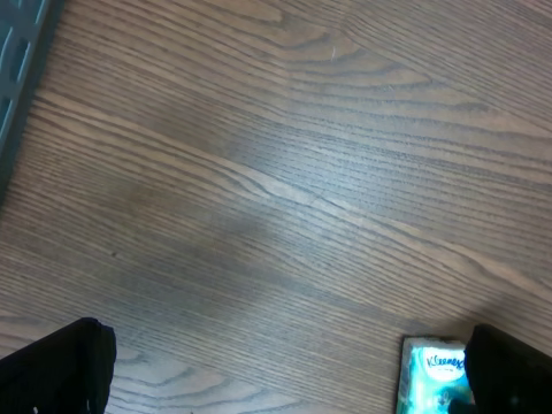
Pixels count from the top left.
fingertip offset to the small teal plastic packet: Right 4.6 inches, down 7.0 inches, forward 5.1 inches
